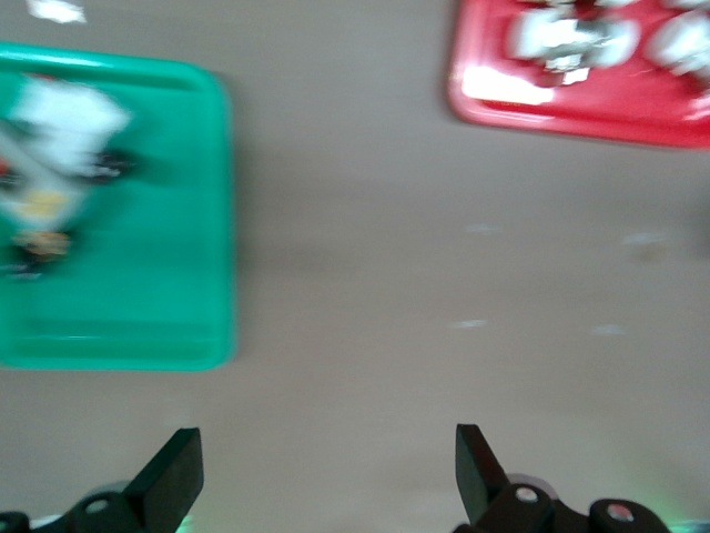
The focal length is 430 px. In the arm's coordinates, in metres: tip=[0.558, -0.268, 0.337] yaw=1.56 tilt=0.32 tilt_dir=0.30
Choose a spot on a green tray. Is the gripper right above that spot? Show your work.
Green tray: pixel (141, 297)
Spot straight below the gripper: (316, 210)
Offset right in the image ≈ -0.207 m
Offset up in the image ≈ -0.092 m
Image right, in the arm's axes = (cos(yaw), sin(yaw)) = (cos(1.56), sin(1.56)) = (0.011, 1.000)
Image up, in the arm's axes = (-sin(yaw), cos(yaw)) = (-1.000, 0.011)
Move = offset right × image right + offset up × image up = -0.207 × (0.011, 1.000) + (-0.092) × (-1.000, 0.011) = (0.090, -0.208) m
New position = tip + move = (0.558, -0.268) + (0.090, -0.208) = (0.648, -0.476) m
Length of the move = √(0.090² + (-0.208)²) = 0.227 m
Lined up (within 0.02 m)? 0.227 ≥ 0.02, so no
